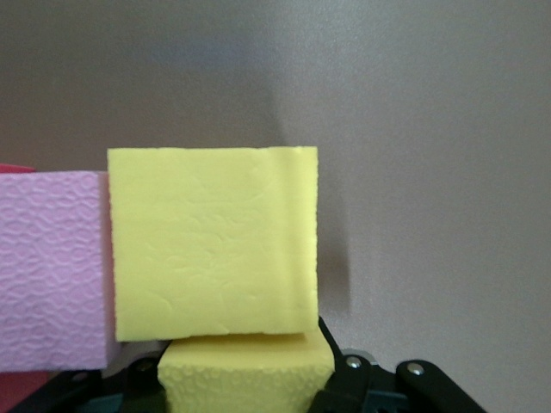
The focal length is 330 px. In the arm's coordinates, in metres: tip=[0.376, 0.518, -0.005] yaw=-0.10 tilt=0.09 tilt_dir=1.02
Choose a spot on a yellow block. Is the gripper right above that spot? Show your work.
Yellow block: pixel (255, 373)
Where the gripper would land: (255, 329)
Error right in the picture ≈ 0.001 m
Error up in the picture ≈ 0.012 m (as if seen from straight overhead; perspective puts the point's pixel below the landing spot)
Picture right, in the arm's axes = (cos(yaw), sin(yaw)) = (cos(-0.10), sin(-0.10)) = (0.995, -0.100)
Picture up, in the arm's axes = (-sin(yaw), cos(yaw)) = (0.100, 0.995)
Move = error right * picture right + error up * picture up = 0.001 * (0.995, -0.100) + 0.012 * (0.100, 0.995) = (0.002, 0.012) m
Goal = tip + move = (0.376, 0.518) + (0.002, 0.012) = (0.378, 0.530) m
Distance to move = sqrt(0.002^2 + 0.012^2) = 0.012 m
Lined up (within 0.02 m)? 0.012 < 0.02, so yes
